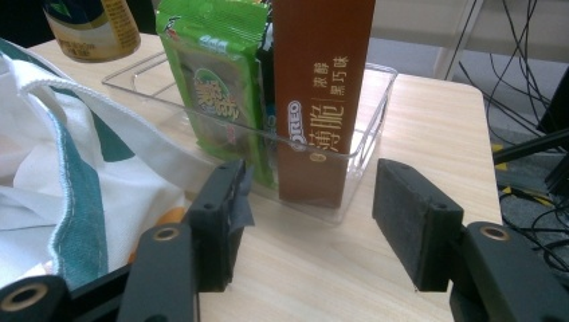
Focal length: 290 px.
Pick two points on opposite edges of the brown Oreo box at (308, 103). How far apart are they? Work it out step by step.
Real span ≈ 5.2 cm
Endpoints: (277, 103), (357, 103)
Span in the image = 357 - 277 = 80 px
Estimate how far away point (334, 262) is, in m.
0.224
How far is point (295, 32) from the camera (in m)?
0.163
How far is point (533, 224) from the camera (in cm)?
101.1
